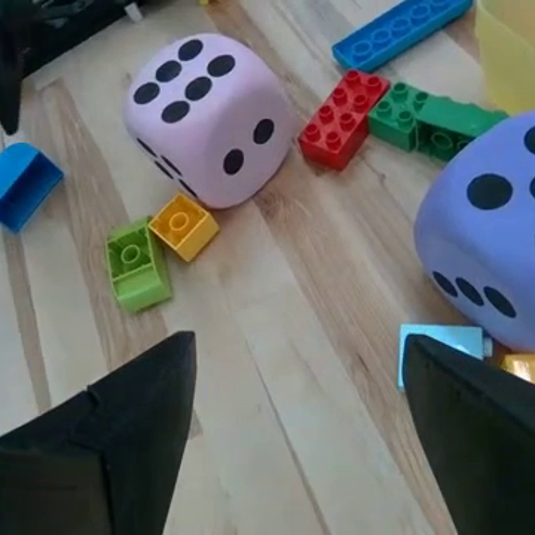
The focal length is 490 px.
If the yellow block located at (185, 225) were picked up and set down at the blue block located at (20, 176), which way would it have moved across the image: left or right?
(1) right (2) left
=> (2)
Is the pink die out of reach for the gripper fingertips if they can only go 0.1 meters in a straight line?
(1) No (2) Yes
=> (2)
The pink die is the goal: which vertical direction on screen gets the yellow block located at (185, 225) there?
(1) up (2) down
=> (1)
